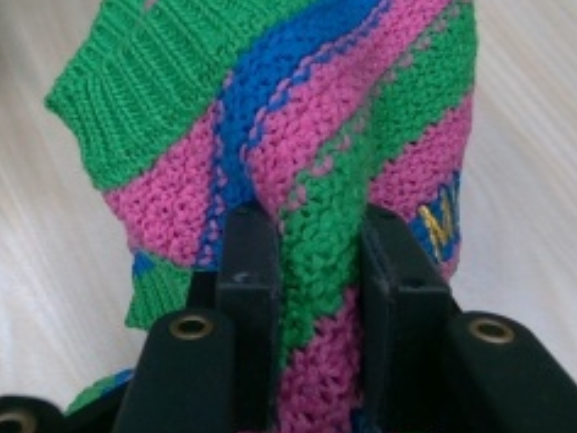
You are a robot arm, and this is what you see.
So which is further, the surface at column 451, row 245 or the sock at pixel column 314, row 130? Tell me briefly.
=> The surface at column 451, row 245 is the farther one.
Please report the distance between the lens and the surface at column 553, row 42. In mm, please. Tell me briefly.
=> Somewhere near 245 mm.
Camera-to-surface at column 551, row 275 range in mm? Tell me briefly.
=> It's roughly 207 mm from the lens.
